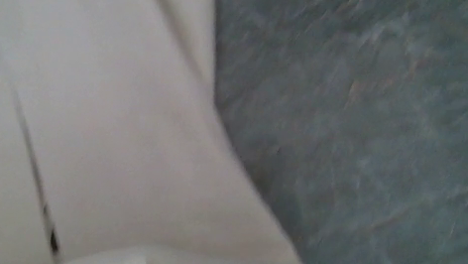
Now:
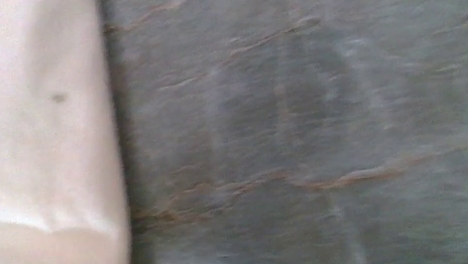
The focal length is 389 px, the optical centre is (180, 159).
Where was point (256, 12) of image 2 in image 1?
[315, 150]
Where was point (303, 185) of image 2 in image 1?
[353, 231]
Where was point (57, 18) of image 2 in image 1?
[211, 162]
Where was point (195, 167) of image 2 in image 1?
[295, 230]
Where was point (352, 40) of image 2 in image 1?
[363, 159]
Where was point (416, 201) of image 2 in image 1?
[410, 231]
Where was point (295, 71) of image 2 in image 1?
[339, 176]
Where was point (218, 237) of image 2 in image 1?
out of view
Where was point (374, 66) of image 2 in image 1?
[375, 169]
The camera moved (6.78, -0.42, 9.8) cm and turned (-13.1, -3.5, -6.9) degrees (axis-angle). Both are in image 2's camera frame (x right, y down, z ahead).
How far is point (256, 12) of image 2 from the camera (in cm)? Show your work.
In image 1: (315, 150)
Lens distortion: small
Without the rotation = (315, 150) rotated by (13.1, 3.5, 6.9) degrees = (352, 77)
Disparity in x = 352 - 256 = 96 px
Pixels from centre = 352 - 180 = 172 px
Depth = (focal length * move right - pixels from centre * move ahead) / disparity = (389 * 6.78 - 172 * 9.8) / 96 = (2637.42 - 1685.6) / 96 = 951.82 / 96 = 9.9 cm
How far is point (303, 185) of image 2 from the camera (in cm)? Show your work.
In image 1: (353, 231)
Lens distortion: small
Without the rotation = (353, 231) rotated by (13.1, 3.5, 6.9) degrees = (373, 164)
Disparity in x = 373 - 303 = 70 px
Pixels from centre = 373 - 180 = 193 px
Depth = (focal length * move right - pixels from centre * move ahead) / disparity = (389 * 6.78 - 193 * 9.8) / 70 = (2637.42 - 1891.4) / 70 = 746.02 / 70 = 10.7 cm
